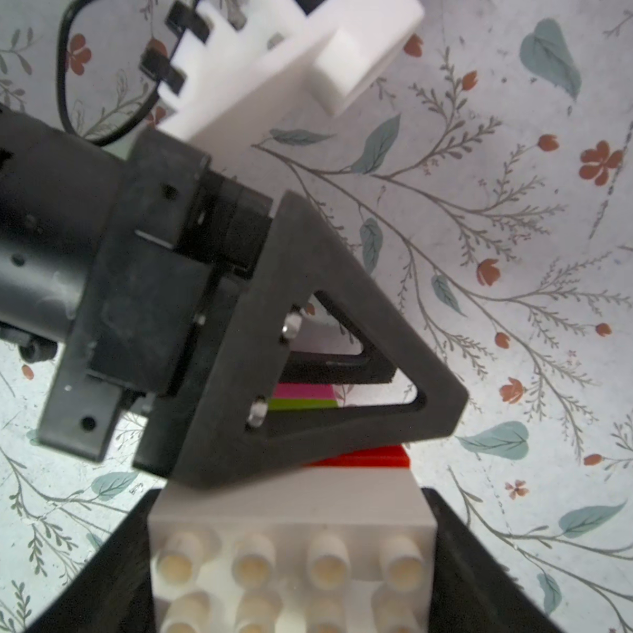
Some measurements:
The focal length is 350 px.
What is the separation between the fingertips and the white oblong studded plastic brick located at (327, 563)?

I'd put it at 0.025 m.

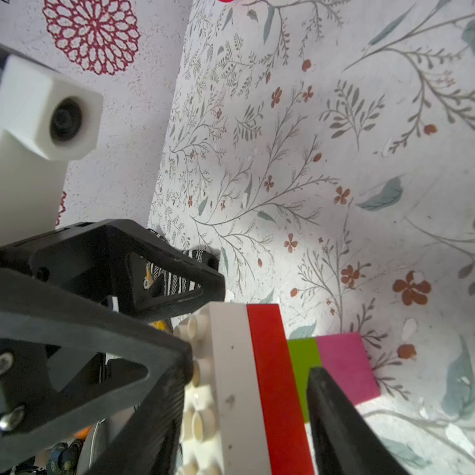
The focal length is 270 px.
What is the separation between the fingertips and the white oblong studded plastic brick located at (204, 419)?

I'd put it at 0.019 m.

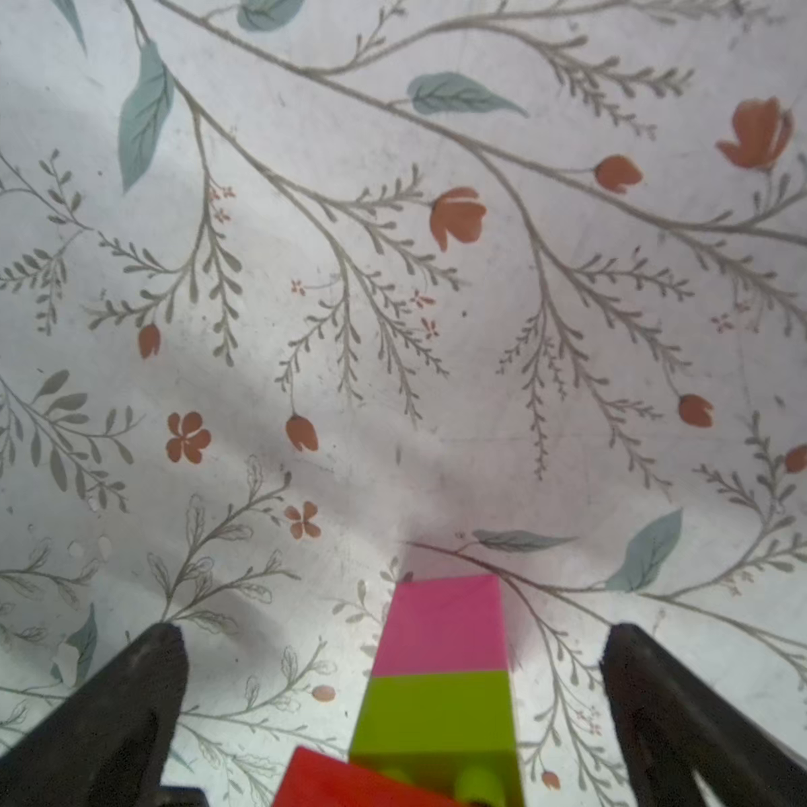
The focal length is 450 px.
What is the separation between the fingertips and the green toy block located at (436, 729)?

I'd put it at 0.015 m.

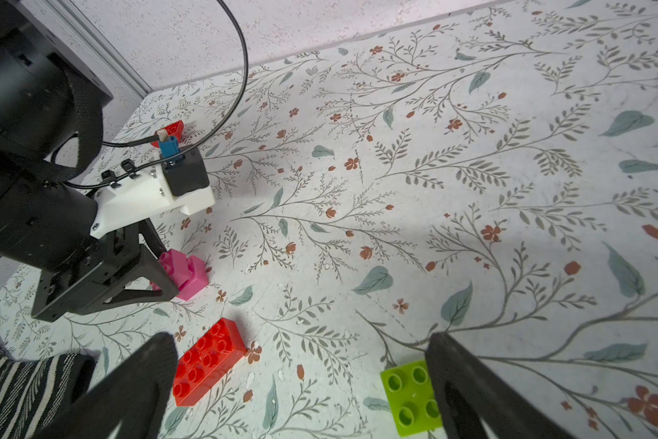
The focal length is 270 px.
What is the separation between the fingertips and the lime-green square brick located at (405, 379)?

I'd put it at 0.112 m.

